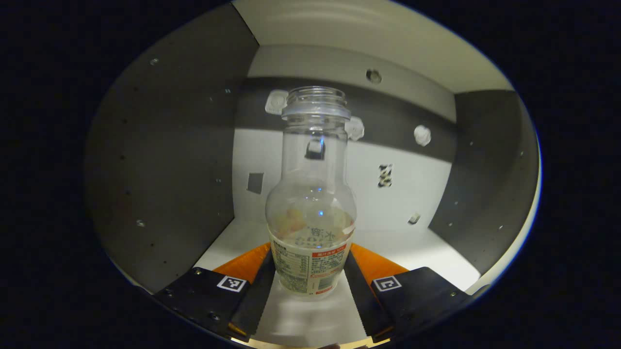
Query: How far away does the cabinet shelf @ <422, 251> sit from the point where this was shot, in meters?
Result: 0.218
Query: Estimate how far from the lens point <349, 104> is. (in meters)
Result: 0.229
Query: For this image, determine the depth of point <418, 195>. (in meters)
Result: 0.282
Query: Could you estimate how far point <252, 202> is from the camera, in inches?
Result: 10.9
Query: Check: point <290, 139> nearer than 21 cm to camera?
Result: yes
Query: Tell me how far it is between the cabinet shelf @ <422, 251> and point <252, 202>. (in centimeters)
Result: 36.3
